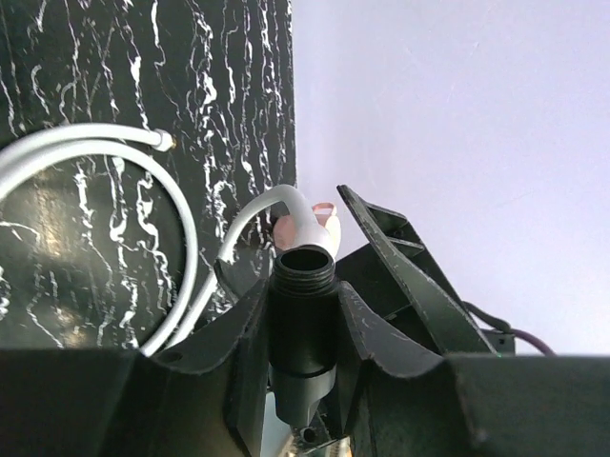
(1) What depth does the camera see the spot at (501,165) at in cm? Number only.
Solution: 68.3
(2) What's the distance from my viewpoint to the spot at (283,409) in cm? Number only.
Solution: 14.0
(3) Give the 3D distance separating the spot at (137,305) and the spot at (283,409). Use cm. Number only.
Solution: 36.3
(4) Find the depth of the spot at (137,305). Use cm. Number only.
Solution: 44.6
